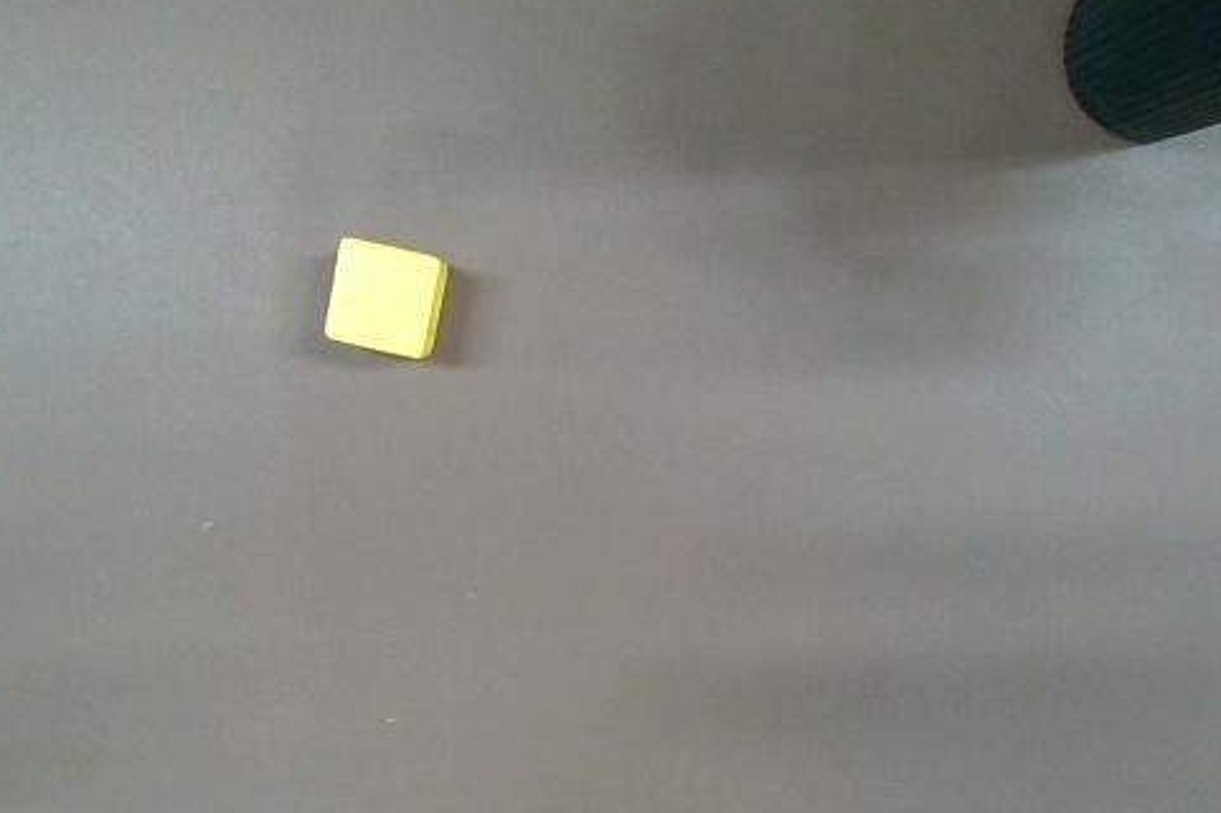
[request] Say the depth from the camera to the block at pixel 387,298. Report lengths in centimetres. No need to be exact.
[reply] Somewhere near 48 cm.
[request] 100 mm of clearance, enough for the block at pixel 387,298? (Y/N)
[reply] Y.
